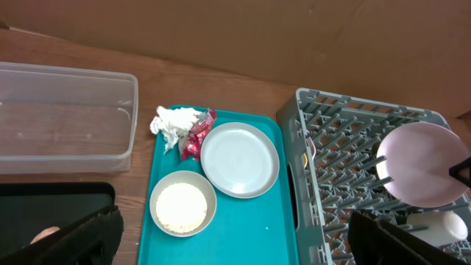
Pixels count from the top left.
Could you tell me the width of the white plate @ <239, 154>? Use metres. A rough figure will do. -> 0.19 metres
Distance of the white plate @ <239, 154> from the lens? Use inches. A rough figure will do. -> 22 inches
